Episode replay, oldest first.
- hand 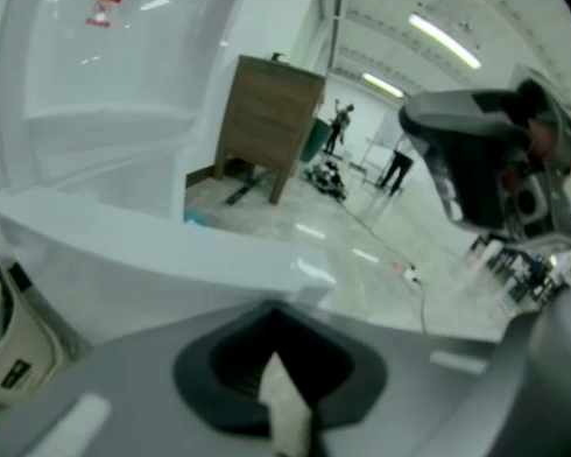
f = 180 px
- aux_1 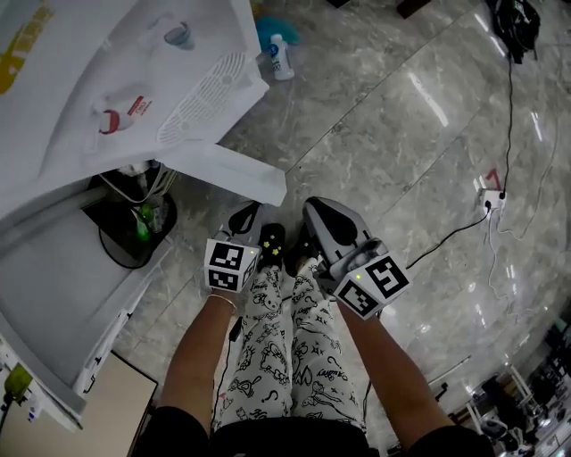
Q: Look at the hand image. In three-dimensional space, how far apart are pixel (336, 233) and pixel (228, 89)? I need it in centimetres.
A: 103.6
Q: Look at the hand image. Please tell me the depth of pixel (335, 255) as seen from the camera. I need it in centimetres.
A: 88.7
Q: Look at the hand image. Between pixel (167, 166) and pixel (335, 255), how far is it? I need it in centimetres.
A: 81.6
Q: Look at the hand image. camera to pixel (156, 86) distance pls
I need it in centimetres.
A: 15.6
